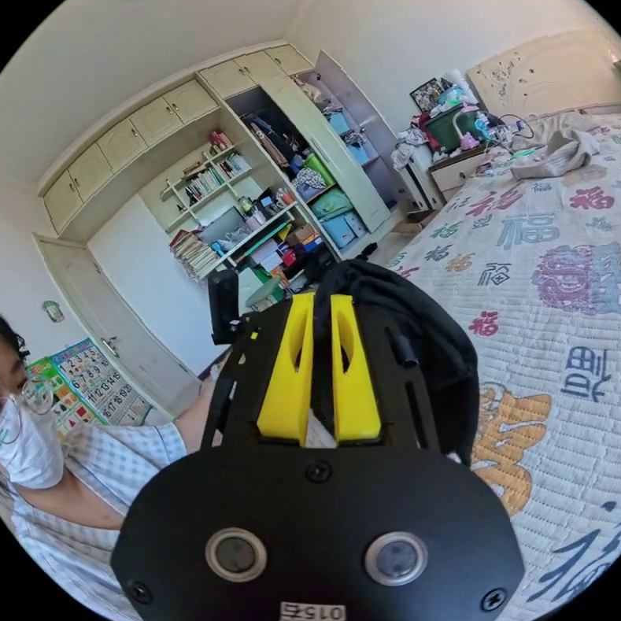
Input: What is the depth separation between the surface at column 271, row 418 and the surface at column 178, row 183, the farther of the two in metres? Digits only.
Output: 1.83
Input: What is the depth separation between the surface at column 477, row 286 and the surface at column 191, row 329, the farther of the two in metres? Digits only.
Output: 2.03
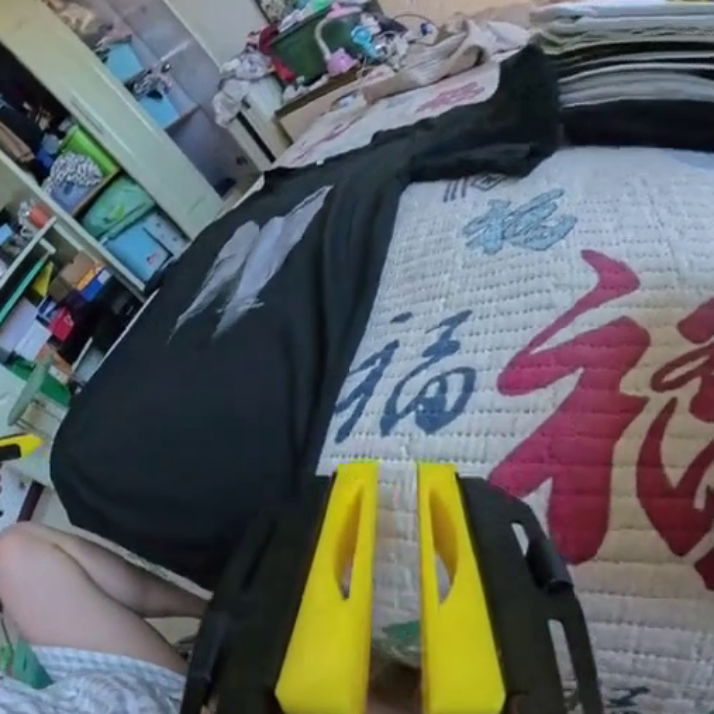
Input: What is the depth separation between the surface at column 427, row 414 and the surface at column 172, row 538, the farther of the two in metres? Digits only.
Output: 0.12
Input: What is the depth separation between the surface at column 500, row 628 and the surface at column 647, row 694, the farther of the two in metres? Digits only.
Output: 0.04
